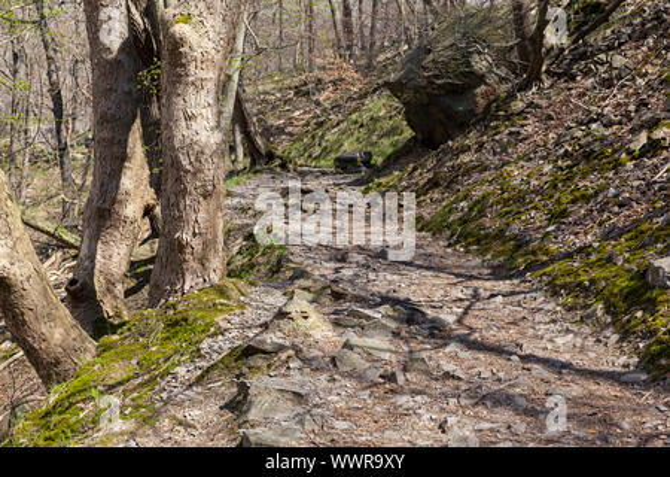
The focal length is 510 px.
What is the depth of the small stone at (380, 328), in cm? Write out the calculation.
Edges: (364, 327), (394, 331)
True size ≈ 26.1 cm
Size in pixels = √((394 - 364)² + (331 - 327)²) = 30 px
Distance from the camera = focal length · true size / size in pixels = 510 · 26.1 / 30 = 443.7 cm
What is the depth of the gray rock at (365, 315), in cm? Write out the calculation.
Edges: (347, 311), (381, 318)
True size ≈ 32.0 cm
Size in pixels = √((381 - 347)² + (318 - 311)²) = 35 px
Distance from the camera = focal length · true size / size in pixels = 510 · 32.0 / 35 = 466.3 cm
